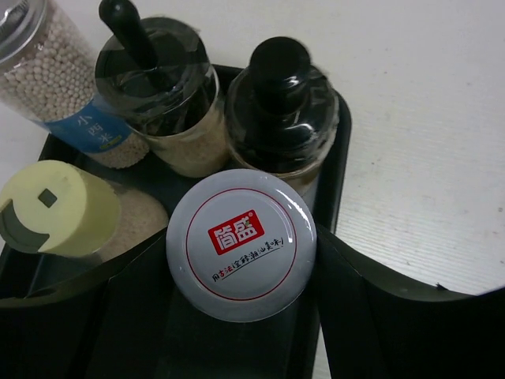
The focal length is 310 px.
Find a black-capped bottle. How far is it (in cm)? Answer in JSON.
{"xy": [281, 114], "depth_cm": 14.1}
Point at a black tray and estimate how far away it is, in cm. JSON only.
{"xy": [276, 347], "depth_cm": 22.5}
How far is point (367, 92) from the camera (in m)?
0.271
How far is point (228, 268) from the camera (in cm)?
12.1
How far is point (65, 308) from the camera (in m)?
0.061
